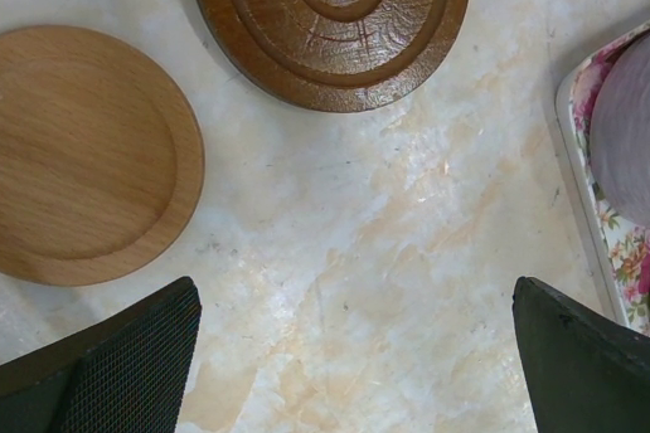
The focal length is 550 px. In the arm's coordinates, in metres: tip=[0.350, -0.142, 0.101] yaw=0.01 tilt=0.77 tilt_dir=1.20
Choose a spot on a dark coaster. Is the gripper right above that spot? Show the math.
Dark coaster: at (329, 1)
Going straight down, the gripper lands at: (286, 236)
Offset right in the image ≈ 0.016 m
Offset up in the image ≈ 0.093 m
Image right, in the arm's axes = (cos(yaw), sin(yaw)) = (cos(0.01), sin(0.01)) = (1.000, 0.010)
Image up, in the arm's axes = (-sin(yaw), cos(yaw)) = (-0.010, 1.000)
Move = offset right × image right + offset up × image up = 0.016 × (1.000, 0.010) + 0.093 × (-0.010, 1.000) = (0.015, 0.093) m
New position = tip + move = (0.350, -0.142) + (0.015, 0.093) = (0.365, -0.049) m
Length of the move = √(0.015² + 0.093²) = 0.094 m
Lined up (within 0.02 m)? 0.094 ≥ 0.02, so no
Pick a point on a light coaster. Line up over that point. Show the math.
Light coaster: at (58, 155)
Going straight down, the gripper lands at: (286, 236)
Offset right in the image ≈ -0.082 m
Offset up in the image ≈ 0.036 m
Image right, in the arm's axes = (cos(yaw), sin(yaw)) = (cos(0.01), sin(0.01)) = (1.000, 0.010)
Image up, in the arm's axes = (-sin(yaw), cos(yaw)) = (-0.010, 1.000)
Move = offset right × image right + offset up × image up = -0.082 × (1.000, 0.010) + 0.036 × (-0.010, 1.000) = (-0.082, 0.035) m
New position = tip + move = (0.350, -0.142) + (-0.082, 0.035) = (0.268, -0.107) m
Length of the move = √((-0.082)² + 0.035²) = 0.089 m
Lined up to begin with (within 0.02 m)? 0.089 ≥ 0.02, so no
